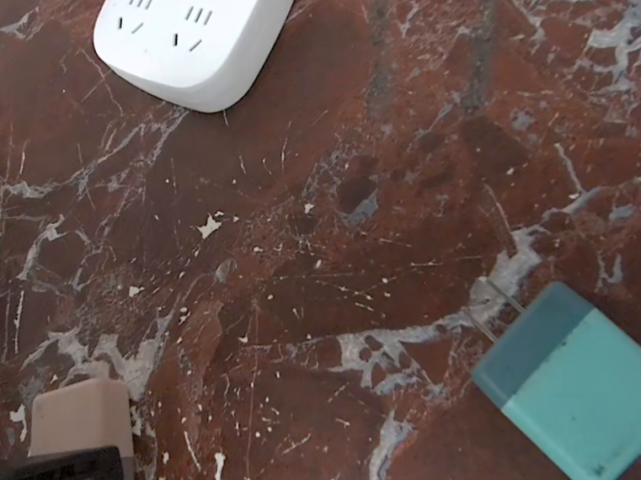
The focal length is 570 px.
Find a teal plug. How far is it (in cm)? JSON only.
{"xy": [574, 381], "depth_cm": 17.0}
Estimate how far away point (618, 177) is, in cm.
20.5
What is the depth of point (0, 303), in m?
0.327
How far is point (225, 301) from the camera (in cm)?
26.2
